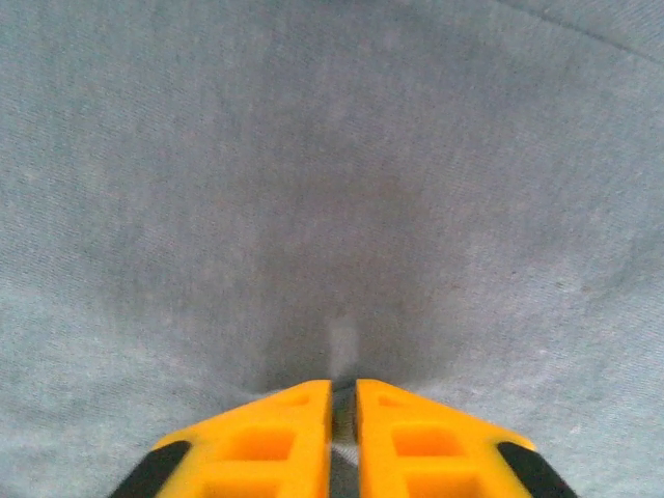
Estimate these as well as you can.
Q: What depth does the camera see pixel (x=469, y=396) at?
A) 4.9cm
B) 2.4cm
C) 20.0cm
D) 9.9cm
A: D) 9.9cm
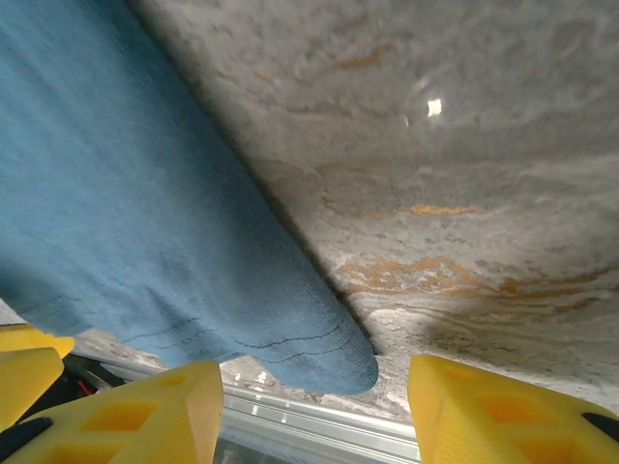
Q: What depth does the camera see pixel (x=310, y=192) at?
A) 3.9cm
B) 7.2cm
C) 2.1cm
A: B) 7.2cm
